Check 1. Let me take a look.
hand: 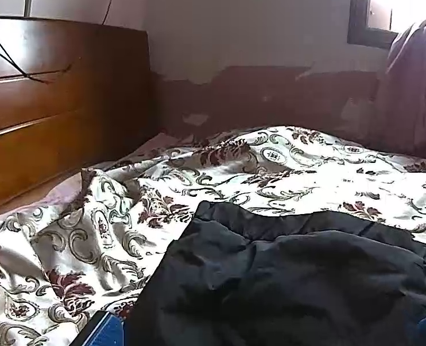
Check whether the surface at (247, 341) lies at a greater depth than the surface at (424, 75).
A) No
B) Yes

A

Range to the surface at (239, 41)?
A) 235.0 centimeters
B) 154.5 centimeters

B

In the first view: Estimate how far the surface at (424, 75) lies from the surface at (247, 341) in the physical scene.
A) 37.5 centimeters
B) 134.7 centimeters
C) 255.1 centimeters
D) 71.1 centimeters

B

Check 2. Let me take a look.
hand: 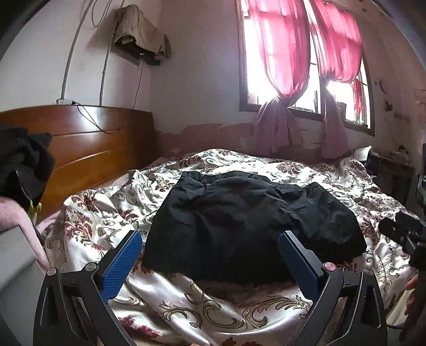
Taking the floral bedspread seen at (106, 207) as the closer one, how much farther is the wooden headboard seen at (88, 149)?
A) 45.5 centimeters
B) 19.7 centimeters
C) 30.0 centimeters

B

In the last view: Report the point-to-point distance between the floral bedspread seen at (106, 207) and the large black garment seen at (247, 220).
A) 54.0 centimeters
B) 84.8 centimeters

A

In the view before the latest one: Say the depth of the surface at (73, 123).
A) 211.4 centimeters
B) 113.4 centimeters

B

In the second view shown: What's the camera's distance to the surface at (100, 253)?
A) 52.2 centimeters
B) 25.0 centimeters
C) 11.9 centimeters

B

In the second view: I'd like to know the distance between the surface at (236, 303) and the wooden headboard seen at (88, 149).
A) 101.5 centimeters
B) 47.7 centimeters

A

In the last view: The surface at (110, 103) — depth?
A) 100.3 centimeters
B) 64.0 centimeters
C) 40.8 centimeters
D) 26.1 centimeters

A

